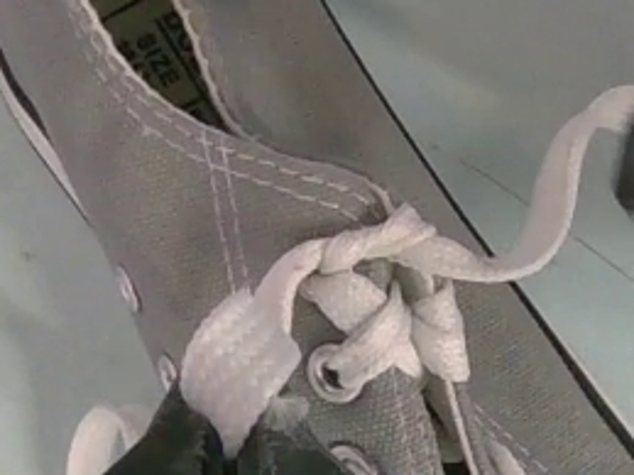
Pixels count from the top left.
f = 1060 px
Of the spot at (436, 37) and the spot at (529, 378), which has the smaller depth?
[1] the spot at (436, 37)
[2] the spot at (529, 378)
2
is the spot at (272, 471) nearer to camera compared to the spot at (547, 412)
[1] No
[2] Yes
2
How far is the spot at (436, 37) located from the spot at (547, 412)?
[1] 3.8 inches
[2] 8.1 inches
1
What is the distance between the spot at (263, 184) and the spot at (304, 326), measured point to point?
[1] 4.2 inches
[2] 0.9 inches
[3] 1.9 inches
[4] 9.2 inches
2
